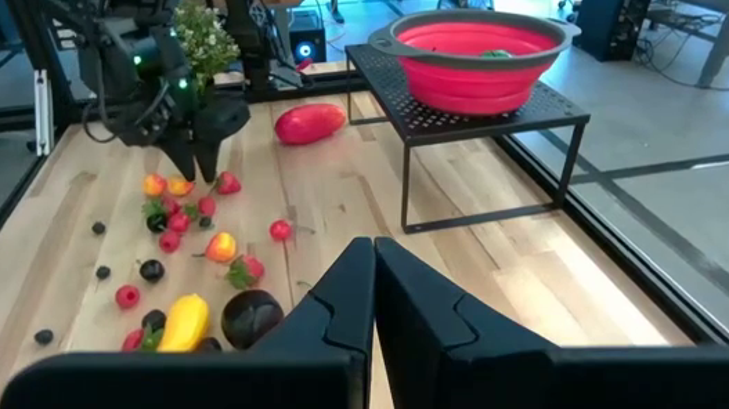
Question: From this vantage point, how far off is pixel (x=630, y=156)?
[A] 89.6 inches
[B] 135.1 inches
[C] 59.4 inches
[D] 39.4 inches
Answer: A

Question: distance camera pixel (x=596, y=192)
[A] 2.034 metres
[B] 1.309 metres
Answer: A

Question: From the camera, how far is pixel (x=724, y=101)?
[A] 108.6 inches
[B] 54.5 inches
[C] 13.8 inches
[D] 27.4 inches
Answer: A

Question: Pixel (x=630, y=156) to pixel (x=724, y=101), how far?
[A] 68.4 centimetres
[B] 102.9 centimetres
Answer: B

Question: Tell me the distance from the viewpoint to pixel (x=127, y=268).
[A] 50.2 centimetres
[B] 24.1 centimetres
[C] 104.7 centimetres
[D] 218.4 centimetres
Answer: A

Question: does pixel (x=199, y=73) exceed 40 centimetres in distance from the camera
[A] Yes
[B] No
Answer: A

